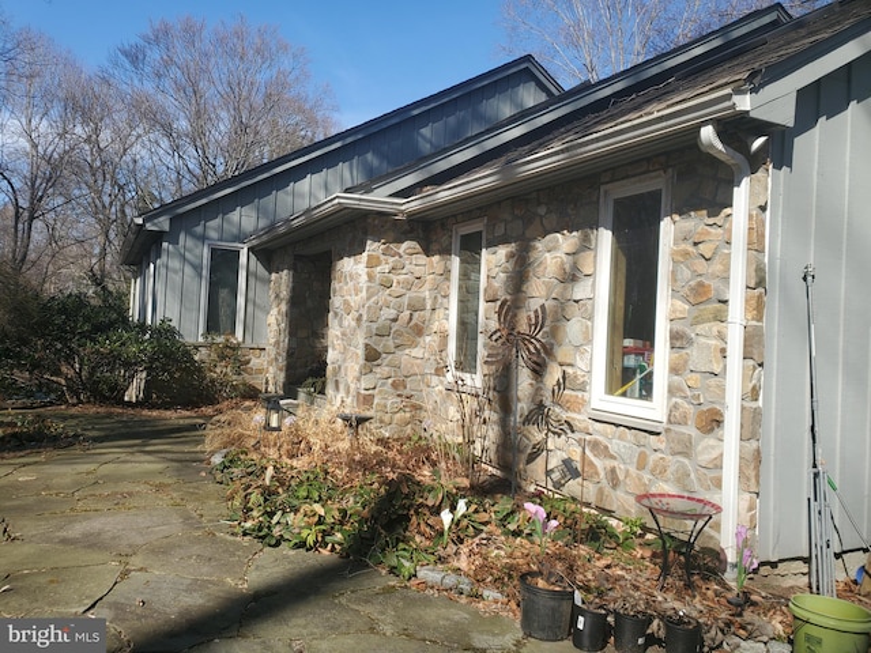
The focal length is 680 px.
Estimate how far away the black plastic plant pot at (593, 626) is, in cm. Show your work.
Edges: (584, 606), (584, 652)
Physical size ≈ 22.7 cm
Size in the image = 652 − 606 = 46 px
Depth = focal length × physical size ÷ size in the image = 680 × 22.7 ÷ 46 = 335.6 cm
